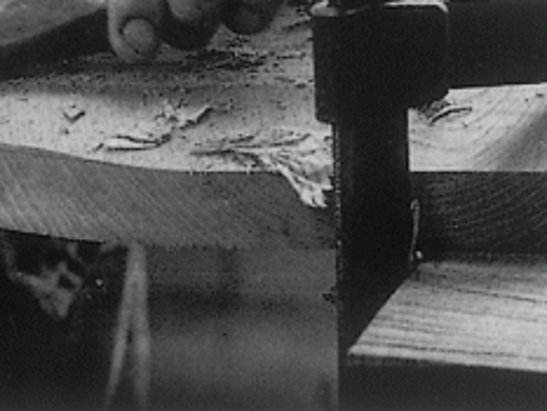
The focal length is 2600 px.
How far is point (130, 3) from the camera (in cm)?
114.6
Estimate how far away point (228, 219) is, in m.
1.026
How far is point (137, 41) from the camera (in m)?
1.145
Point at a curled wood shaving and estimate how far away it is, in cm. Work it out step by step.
Location: (282, 160)
Edges: (193, 149), (329, 174)
Apparent size = √((329 - 193)² + (174 - 149)²) = 138 px
Real size ≈ 5.5 cm
Depth = focal length × real size / apparent size = 2600 × 5.5 / 138 = 103.6 cm
